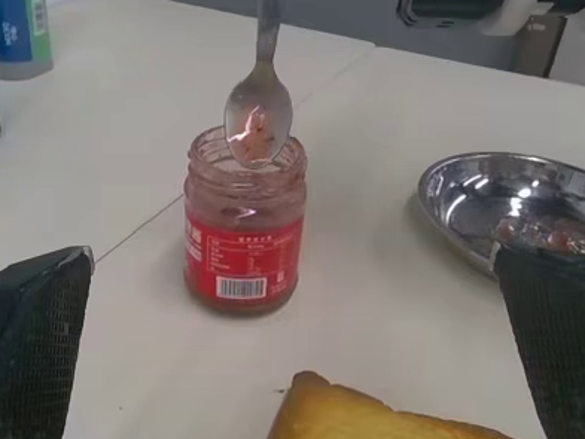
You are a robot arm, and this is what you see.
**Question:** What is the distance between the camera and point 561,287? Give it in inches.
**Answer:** It's about 3.3 inches away.

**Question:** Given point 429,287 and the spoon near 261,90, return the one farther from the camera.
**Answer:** I'd go with point 429,287.

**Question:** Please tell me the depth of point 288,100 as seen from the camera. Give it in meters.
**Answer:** It's about 0.244 meters away.

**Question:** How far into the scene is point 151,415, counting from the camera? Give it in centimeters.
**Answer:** Maybe 23.0 centimeters.

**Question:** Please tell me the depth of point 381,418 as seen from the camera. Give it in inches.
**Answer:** Point 381,418 sits about 8.6 inches away.

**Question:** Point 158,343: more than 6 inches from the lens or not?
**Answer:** Yes.

